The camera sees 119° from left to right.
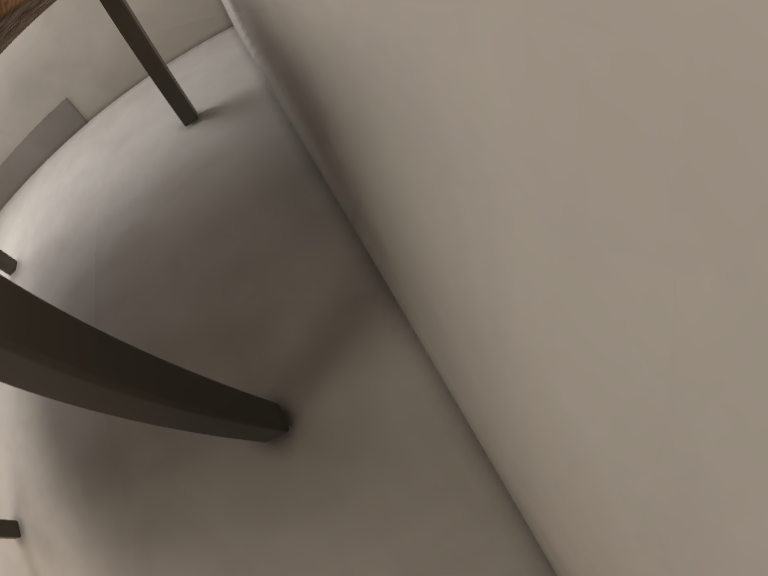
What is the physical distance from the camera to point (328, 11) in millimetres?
140

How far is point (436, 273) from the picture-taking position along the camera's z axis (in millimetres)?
237

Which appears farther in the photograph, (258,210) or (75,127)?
(75,127)

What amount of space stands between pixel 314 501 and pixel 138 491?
0.43 metres

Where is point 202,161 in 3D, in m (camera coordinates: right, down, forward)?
(-0.558, -0.389, 0.992)

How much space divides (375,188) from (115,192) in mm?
1256

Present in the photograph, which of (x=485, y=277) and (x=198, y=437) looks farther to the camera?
(x=198, y=437)

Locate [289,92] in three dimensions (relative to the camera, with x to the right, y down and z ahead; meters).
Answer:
(-0.159, -0.328, 0.546)

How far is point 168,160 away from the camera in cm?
104.5

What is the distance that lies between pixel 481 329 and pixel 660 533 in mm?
139

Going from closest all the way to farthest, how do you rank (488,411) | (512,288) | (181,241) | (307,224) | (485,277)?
(512,288)
(485,277)
(488,411)
(307,224)
(181,241)

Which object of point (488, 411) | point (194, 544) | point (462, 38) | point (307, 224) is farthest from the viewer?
point (307, 224)

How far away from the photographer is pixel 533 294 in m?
0.11

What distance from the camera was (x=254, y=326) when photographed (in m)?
0.71

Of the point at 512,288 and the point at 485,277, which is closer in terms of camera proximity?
the point at 512,288

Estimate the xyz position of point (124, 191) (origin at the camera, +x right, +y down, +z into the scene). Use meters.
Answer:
(-0.908, -0.338, 1.036)

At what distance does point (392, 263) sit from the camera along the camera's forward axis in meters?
0.44

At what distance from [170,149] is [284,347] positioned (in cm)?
90.3

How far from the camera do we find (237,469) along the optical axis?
592 millimetres

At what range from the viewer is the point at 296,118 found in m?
0.70

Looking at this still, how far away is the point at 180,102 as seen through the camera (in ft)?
3.37

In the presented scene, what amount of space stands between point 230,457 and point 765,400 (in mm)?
735

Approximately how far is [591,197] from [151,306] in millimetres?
957
